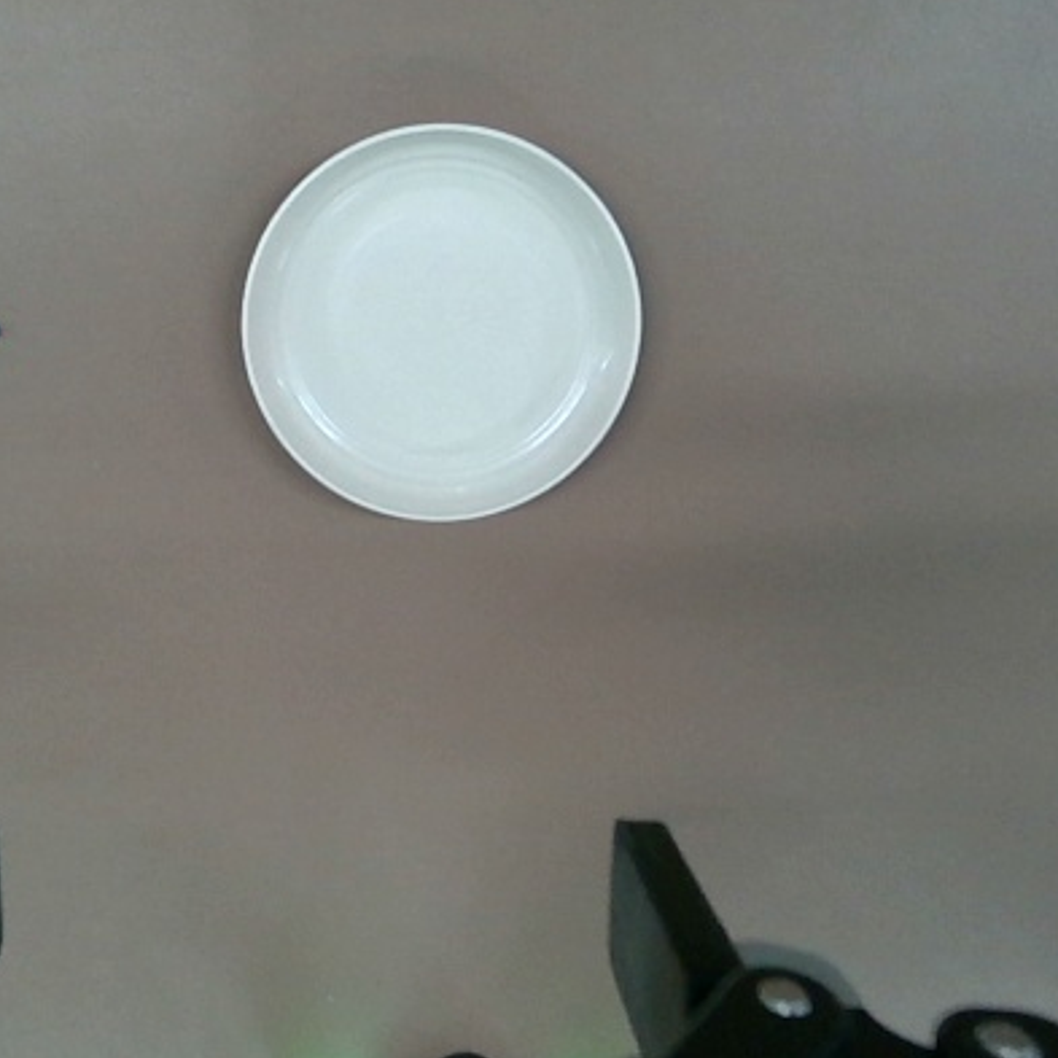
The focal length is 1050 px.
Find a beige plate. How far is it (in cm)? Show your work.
Pixel: (440, 319)
Edge pixels: (240, 324), (642, 324)
Size in the image = 642 - 240 = 402 px
Physical size ≈ 20.0 cm
Depth = focal length × physical size / size in the image = 1050 × 20.0 / 402 = 52.2 cm
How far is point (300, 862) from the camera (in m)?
0.63
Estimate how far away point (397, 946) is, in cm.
64.8
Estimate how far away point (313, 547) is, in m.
0.58
